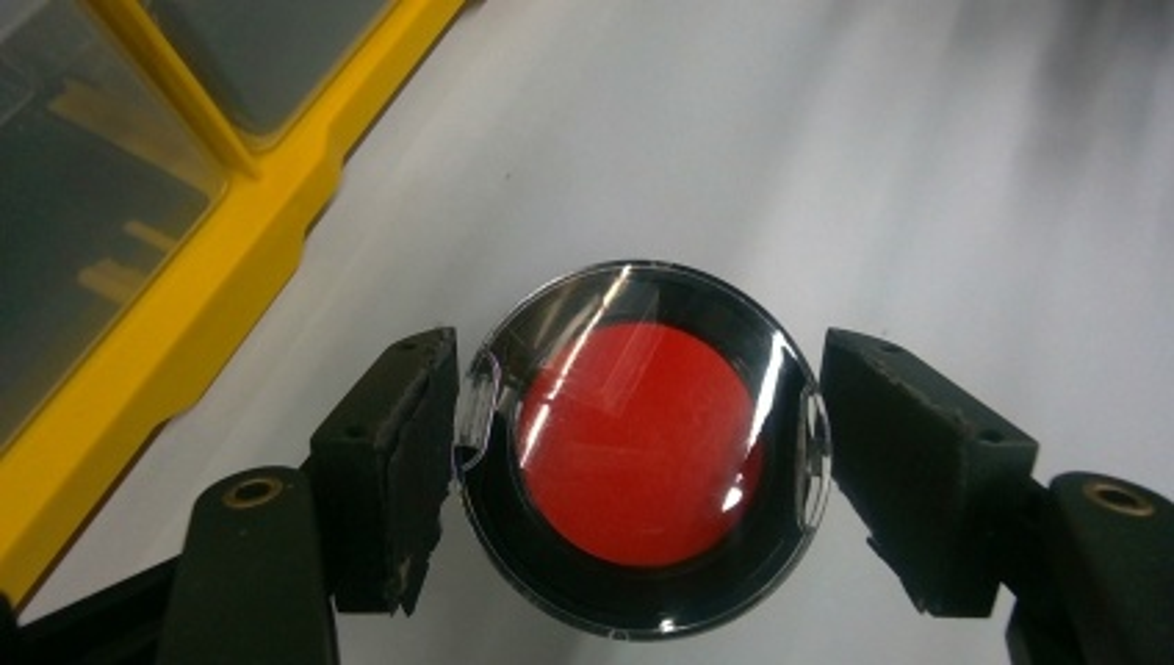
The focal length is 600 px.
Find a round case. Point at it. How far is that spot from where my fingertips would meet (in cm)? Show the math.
Where the fingertips would meet: pixel (638, 372), depth ≈ 11.4 cm
Round case: pixel (638, 450), depth ≈ 8.3 cm
Forward = object depth - fingertip depth = 8.3 - 11.4 = -3.1 cm
Right of the fingertips ≈ -0.3 cm
Down from the fingertips ≈ 0.9 cm
Total distance = √(forward² + right² + down²) = √((-3.1)² + (-0.3)² + 0.9²) = 3.2 cm
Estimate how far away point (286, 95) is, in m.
0.160
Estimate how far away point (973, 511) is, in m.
0.067
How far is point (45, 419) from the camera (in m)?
0.133
